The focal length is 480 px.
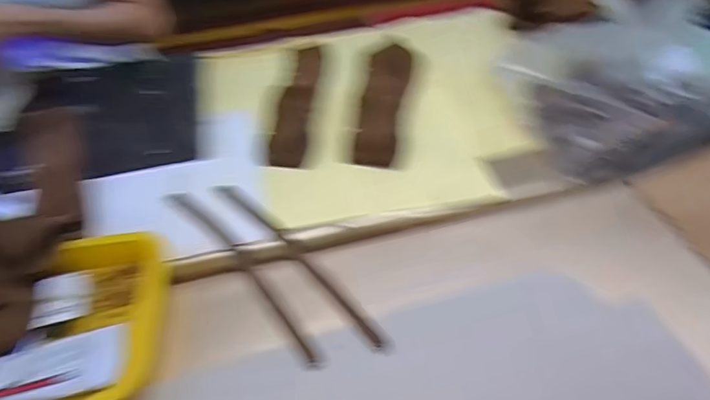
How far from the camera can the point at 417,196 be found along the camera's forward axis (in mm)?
647

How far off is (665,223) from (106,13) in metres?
0.868

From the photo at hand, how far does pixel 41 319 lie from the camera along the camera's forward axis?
49.8cm

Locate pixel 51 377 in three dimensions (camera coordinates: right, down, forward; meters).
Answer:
(-0.302, 0.177, 0.480)

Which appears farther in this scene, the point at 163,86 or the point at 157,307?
the point at 163,86

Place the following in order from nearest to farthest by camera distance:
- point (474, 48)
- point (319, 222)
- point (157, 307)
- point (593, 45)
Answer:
point (157, 307) → point (319, 222) → point (593, 45) → point (474, 48)

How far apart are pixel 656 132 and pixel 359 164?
38.5cm

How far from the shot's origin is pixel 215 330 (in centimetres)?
50.5

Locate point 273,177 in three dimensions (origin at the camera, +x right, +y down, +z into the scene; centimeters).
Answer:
(-11.3, -3.2, 66.4)

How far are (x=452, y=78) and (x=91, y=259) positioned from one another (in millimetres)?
595

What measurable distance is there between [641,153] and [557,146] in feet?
0.344

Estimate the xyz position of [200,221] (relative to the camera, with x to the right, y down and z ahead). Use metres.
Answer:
(-0.200, 0.027, 0.624)

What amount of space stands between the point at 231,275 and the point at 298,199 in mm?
137

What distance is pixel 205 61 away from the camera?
87.1 cm

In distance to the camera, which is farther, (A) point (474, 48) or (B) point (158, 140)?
(A) point (474, 48)

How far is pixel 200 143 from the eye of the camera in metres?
0.717

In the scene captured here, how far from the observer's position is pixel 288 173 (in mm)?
669

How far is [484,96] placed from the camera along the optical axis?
0.756 m

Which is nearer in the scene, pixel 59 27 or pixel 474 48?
pixel 59 27

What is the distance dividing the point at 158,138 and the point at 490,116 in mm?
504

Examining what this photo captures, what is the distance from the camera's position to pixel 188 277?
0.534 metres

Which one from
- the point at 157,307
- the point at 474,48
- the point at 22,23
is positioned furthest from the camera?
the point at 474,48

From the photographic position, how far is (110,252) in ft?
1.781
